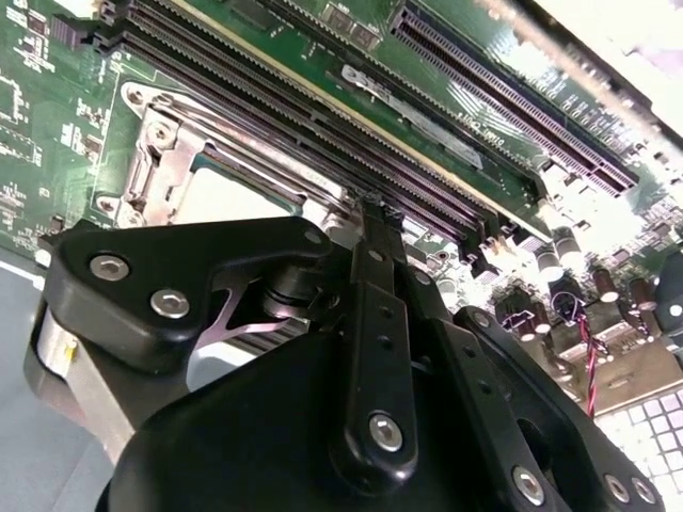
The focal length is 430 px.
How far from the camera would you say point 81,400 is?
7.3cm

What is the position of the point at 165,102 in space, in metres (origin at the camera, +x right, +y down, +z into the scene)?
(-0.057, -0.049, 0.137)

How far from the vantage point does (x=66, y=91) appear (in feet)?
0.467

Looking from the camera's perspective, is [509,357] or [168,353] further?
[509,357]

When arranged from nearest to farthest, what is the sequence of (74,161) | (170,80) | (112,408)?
(112,408) → (170,80) → (74,161)

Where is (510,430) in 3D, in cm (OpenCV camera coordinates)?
(3.0, 3.1, 7.4)

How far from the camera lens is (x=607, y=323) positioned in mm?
167

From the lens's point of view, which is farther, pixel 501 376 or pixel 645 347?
pixel 645 347

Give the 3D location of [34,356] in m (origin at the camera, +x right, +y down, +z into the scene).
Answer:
(-0.057, 0.019, 0.079)

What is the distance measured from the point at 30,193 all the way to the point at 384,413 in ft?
0.602

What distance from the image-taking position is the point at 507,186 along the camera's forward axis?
0.414 ft

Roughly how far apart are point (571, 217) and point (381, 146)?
7.4 cm

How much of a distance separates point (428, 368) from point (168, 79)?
0.387ft

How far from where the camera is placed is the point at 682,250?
0.153 metres

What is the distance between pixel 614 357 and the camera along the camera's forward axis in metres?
0.176

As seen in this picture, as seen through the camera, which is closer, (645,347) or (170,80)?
(170,80)

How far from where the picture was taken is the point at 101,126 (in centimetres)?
15.0

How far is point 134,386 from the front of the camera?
6.8 cm

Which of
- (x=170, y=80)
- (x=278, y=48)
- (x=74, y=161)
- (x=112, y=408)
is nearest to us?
(x=112, y=408)

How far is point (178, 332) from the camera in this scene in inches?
2.70

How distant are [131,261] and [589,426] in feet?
0.324

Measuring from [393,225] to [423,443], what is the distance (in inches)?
3.63

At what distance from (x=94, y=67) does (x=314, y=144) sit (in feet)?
0.245
